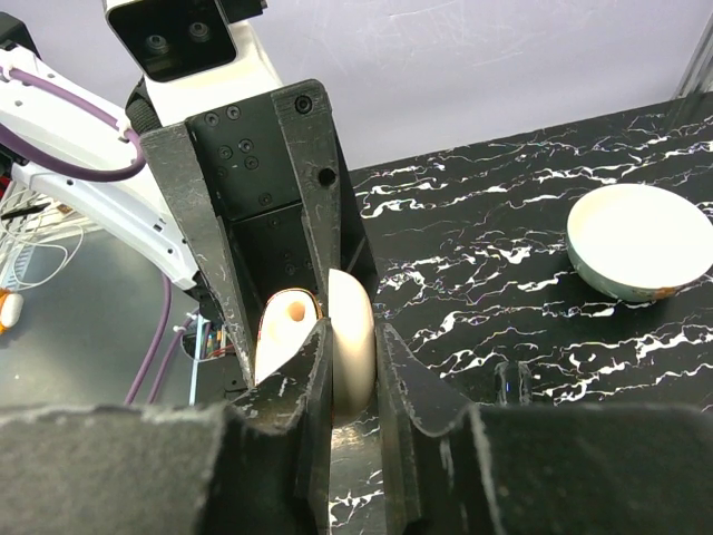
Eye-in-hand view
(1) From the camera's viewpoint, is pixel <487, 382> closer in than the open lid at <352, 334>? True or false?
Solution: False
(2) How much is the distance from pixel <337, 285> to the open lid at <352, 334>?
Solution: 2.0 cm
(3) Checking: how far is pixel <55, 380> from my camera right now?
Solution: 61.7 cm
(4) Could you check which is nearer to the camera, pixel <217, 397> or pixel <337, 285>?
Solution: Pixel <337, 285>
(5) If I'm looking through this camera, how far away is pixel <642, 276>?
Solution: 52.3 cm
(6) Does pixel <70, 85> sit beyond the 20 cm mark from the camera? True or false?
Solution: True
